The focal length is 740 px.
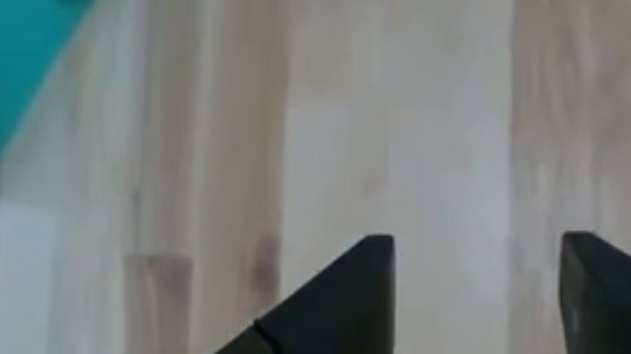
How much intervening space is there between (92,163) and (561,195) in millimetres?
212

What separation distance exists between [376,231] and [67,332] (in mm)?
165

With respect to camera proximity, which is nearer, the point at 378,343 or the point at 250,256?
the point at 378,343

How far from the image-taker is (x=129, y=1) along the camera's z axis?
0.330 m

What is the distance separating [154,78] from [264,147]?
0.068 metres

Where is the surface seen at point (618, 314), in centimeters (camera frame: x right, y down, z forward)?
(3.2, 1.5, 7.7)

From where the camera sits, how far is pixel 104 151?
0.333 meters

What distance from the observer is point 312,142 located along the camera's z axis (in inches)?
10.43

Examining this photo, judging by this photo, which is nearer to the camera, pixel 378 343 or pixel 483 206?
pixel 378 343

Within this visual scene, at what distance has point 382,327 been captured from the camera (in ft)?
0.293

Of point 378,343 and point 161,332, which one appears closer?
point 378,343

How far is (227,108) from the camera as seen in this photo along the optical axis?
0.291 meters

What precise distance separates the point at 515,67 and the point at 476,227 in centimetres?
5.0

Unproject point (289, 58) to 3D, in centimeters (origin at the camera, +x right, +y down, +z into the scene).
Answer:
(-0.9, -4.4, 27.3)

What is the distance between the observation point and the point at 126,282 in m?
0.320

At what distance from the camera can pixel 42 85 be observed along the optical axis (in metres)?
0.364

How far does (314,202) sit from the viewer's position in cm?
26.3

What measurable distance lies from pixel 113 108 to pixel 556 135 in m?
0.199

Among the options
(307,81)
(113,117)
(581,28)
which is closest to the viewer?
(581,28)

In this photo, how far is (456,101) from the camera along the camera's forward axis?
231mm

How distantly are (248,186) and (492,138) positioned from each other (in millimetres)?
100

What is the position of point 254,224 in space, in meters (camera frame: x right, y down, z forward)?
(-0.021, 0.017, 0.279)

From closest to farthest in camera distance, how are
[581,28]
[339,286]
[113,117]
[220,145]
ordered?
1. [339,286]
2. [581,28]
3. [220,145]
4. [113,117]
